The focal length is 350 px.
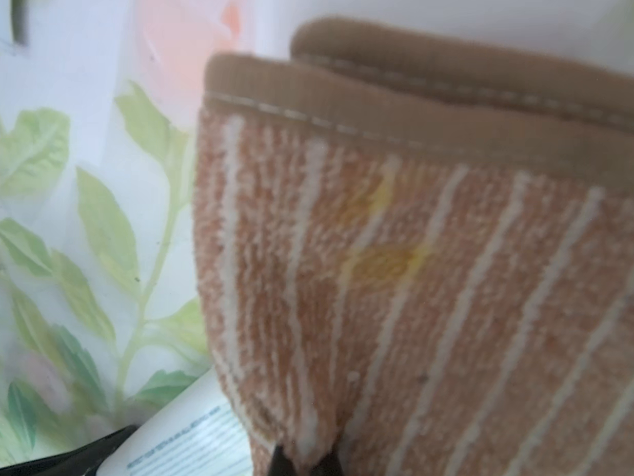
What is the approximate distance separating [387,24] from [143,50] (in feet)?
0.252

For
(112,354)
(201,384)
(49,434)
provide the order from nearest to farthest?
(201,384) < (112,354) < (49,434)

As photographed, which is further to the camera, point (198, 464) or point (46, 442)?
point (46, 442)

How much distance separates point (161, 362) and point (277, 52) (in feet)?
0.427

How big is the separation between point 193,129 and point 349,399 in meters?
0.089

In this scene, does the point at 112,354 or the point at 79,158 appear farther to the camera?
the point at 112,354

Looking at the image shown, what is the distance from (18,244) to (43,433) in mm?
129

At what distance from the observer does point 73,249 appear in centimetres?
14.8

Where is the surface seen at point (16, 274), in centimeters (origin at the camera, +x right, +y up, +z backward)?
(-15.0, -1.7, -16.5)

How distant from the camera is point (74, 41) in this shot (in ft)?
0.377

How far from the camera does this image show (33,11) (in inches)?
4.55

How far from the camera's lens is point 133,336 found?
15.4 centimetres

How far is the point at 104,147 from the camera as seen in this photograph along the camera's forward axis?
0.412 ft

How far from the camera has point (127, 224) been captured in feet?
0.439

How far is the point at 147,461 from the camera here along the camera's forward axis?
134mm

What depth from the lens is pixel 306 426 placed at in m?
0.072

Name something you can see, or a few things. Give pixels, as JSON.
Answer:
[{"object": "striped terry cloth", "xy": [512, 298]}]

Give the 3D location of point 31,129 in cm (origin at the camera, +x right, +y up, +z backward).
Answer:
(-11.4, 4.0, -13.3)
